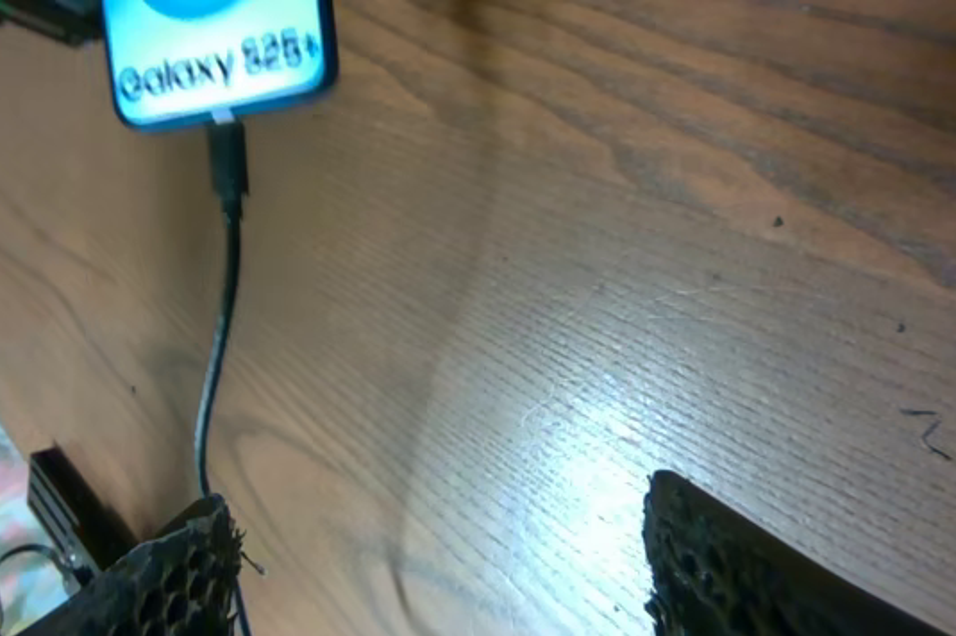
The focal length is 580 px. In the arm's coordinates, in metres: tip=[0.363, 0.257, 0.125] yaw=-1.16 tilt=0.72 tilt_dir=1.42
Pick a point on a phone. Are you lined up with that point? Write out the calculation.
Phone: at (215, 59)
Spot straight below the gripper: (652, 397)
Gap right in the picture ≈ -0.099 m
Gap up in the picture ≈ 0.105 m
Picture right, in the arm's axes = (cos(yaw), sin(yaw)) = (cos(-1.16), sin(-1.16)) = (0.399, -0.917)
Picture up, in the arm's axes = (-sin(yaw), cos(yaw)) = (0.917, 0.399)
Move = gap right · picture right + gap up · picture up = -0.099 · (0.399, -0.917) + 0.105 · (0.917, 0.399) = (0.057, 0.133) m
Goal = tip + move = (0.363, 0.257) + (0.057, 0.133) = (0.420, 0.390) m
Distance to move = √(0.057² + 0.133²) = 0.145 m
Lined up (within 0.02 m)? 0.145 ≥ 0.02, so no
